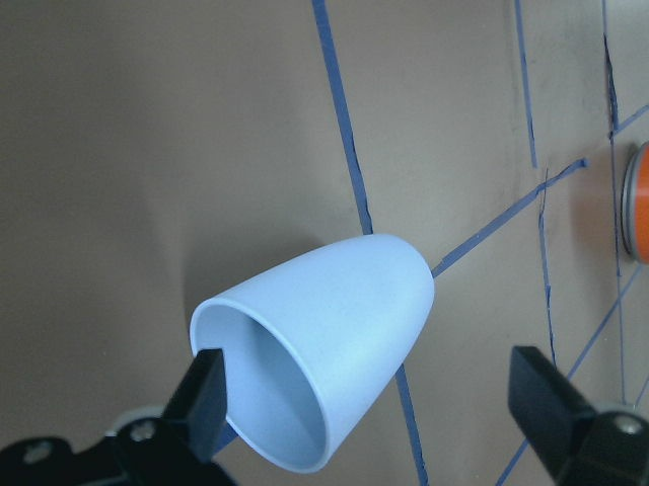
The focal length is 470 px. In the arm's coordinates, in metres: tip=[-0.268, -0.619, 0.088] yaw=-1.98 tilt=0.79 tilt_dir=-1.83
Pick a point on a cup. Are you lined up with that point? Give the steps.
Cup: pixel (314, 334)
Spot straight below the gripper: (333, 345)
Error right in the image ≈ -0.006 m
Error up in the image ≈ 0.005 m
Image right, in the arm's axes = (cos(yaw), sin(yaw)) = (cos(-1.98), sin(-1.98)) = (-0.398, -0.917)
Image up, in the arm's axes = (-sin(yaw), cos(yaw)) = (0.917, -0.398)
Move = error right × image right + error up × image up = -0.006 × (-0.398, -0.917) + 0.005 × (0.917, -0.398) = (0.007, 0.004) m
New position = tip + move = (-0.268, -0.619) + (0.007, 0.004) = (-0.261, -0.615) m
Length of the move = √(0.007² + 0.004²) = 0.008 m
Lined up (within 0.02 m)? 0.008 < 0.02, so yes
